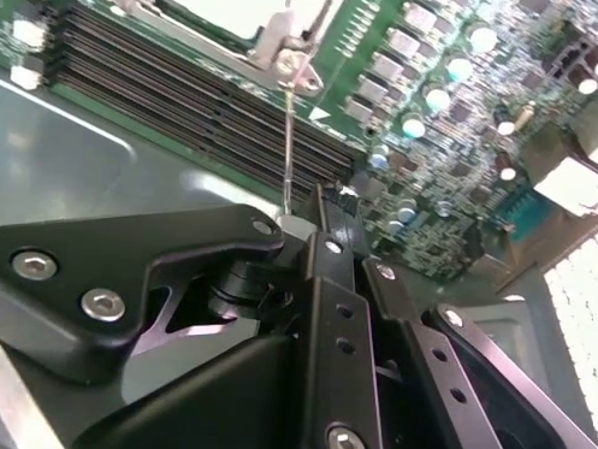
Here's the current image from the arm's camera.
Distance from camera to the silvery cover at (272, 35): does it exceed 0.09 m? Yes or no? yes
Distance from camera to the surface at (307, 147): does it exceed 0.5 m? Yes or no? no
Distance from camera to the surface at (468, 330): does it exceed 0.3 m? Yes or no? no
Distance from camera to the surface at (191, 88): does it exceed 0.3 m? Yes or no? no
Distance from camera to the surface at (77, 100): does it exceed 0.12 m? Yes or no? yes
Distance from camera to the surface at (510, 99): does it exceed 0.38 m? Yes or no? no
